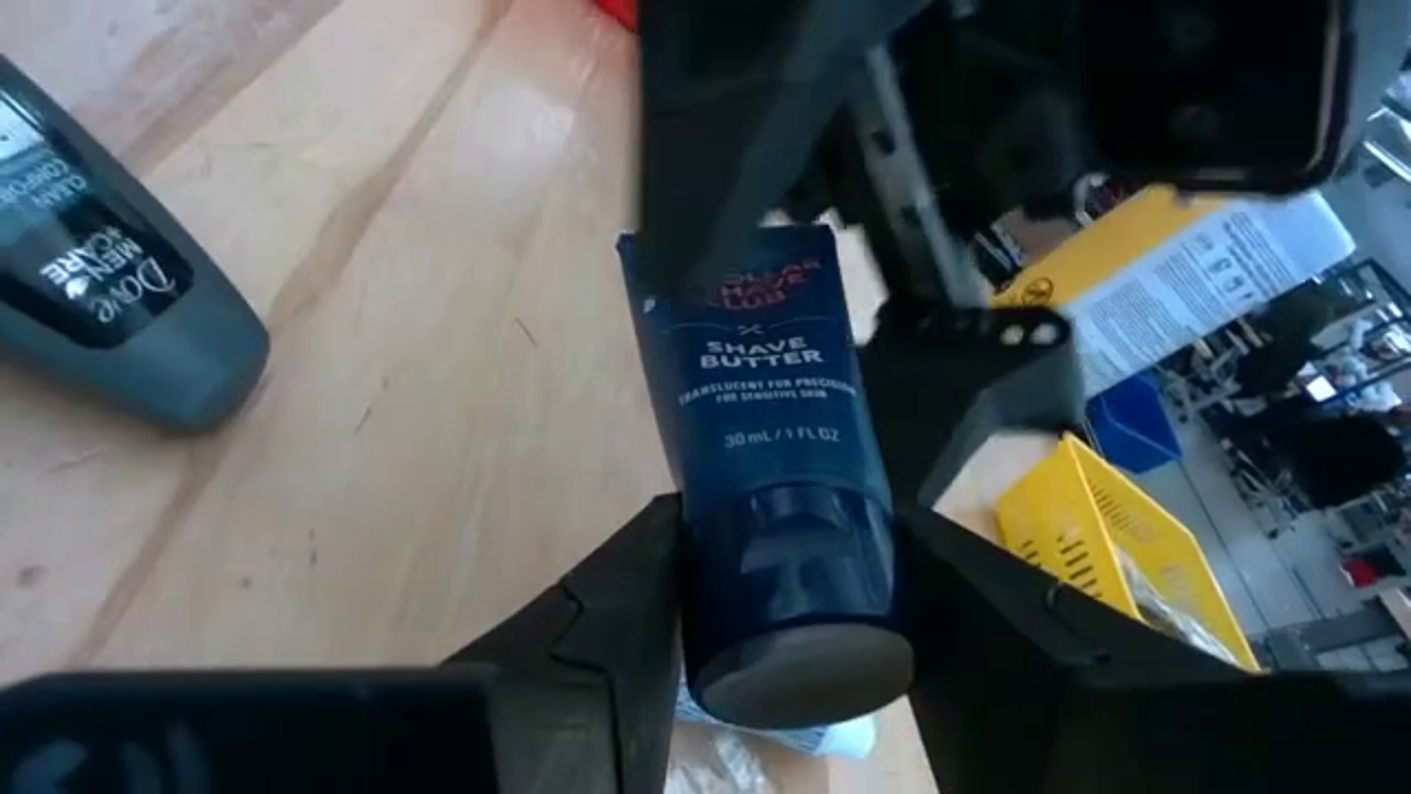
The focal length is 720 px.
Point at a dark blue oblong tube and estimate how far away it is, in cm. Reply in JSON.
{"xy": [796, 647], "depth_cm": 8.1}
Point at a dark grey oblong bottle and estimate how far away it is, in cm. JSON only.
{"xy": [128, 320], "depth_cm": 13.1}
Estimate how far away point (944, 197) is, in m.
0.16
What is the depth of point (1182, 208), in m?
0.44
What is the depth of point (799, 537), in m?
0.08
